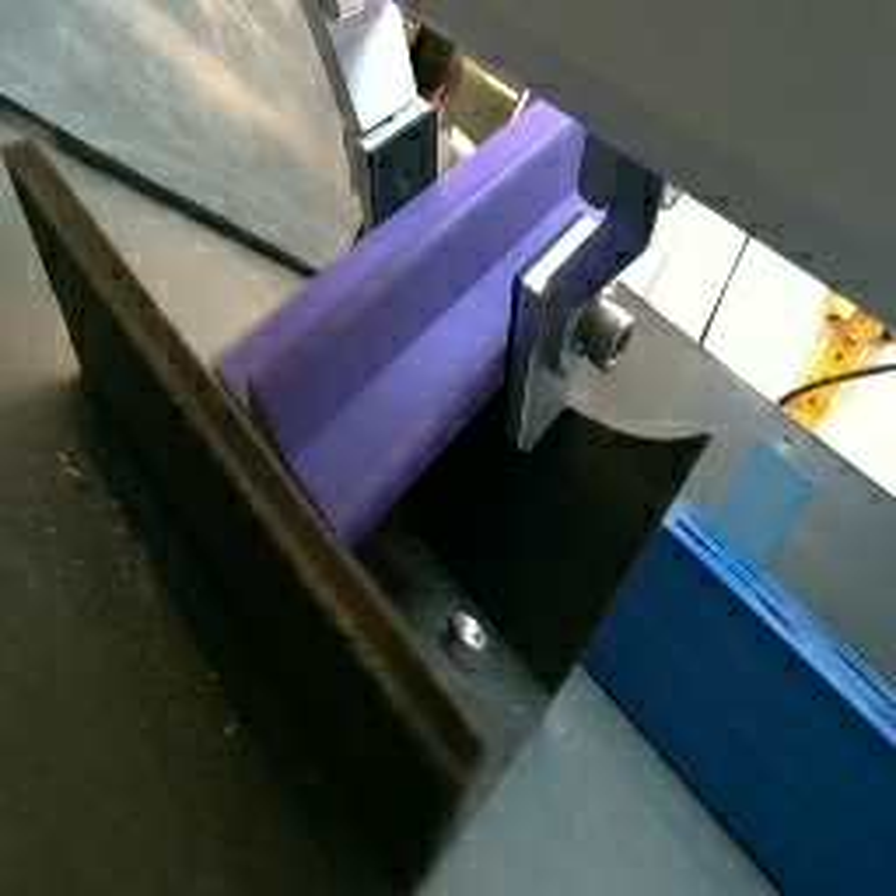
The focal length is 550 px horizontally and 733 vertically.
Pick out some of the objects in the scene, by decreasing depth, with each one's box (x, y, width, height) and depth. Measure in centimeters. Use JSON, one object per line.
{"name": "yellow metal part", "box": [788, 294, 94, 136], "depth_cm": 53.3}
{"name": "light blue plastic piece", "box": [704, 434, 112, 133], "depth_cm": 32.4}
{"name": "blue plastic box", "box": [584, 500, 312, 396], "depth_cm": 17.3}
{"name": "black metal bracket", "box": [7, 144, 700, 738], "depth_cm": 9.3}

